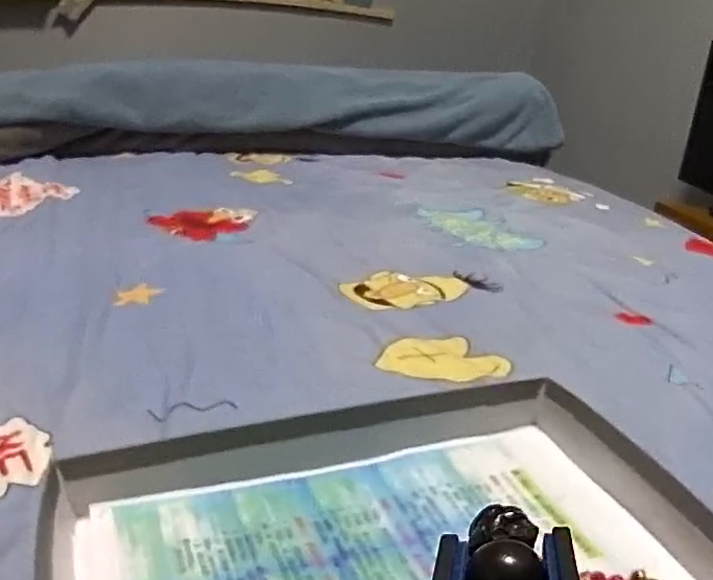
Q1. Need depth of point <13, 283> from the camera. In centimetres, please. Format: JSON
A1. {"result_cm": 55.2}

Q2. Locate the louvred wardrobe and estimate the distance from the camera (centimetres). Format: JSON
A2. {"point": null, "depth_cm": null}

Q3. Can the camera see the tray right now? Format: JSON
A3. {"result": true}

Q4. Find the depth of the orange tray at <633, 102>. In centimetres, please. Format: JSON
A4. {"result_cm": null}

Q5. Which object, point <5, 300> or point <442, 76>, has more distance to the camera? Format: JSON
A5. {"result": "point <442, 76>"}

